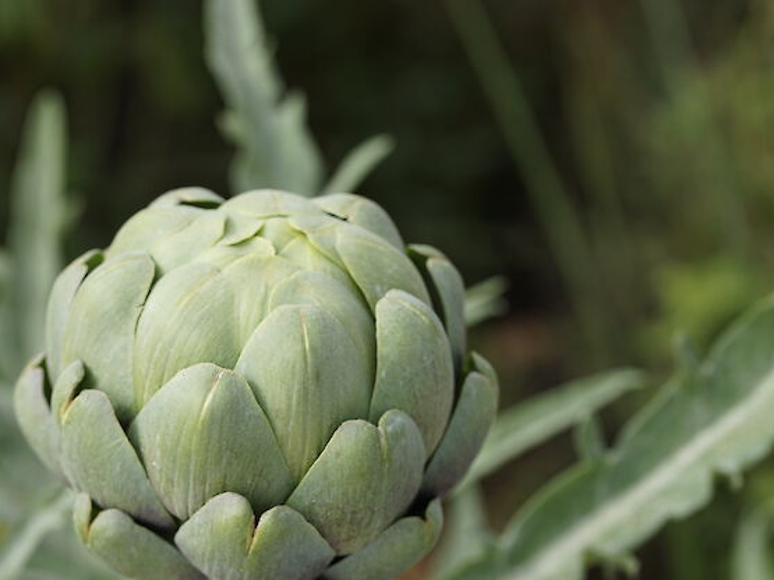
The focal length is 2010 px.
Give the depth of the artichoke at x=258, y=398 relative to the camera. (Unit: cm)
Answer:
41.7 cm.
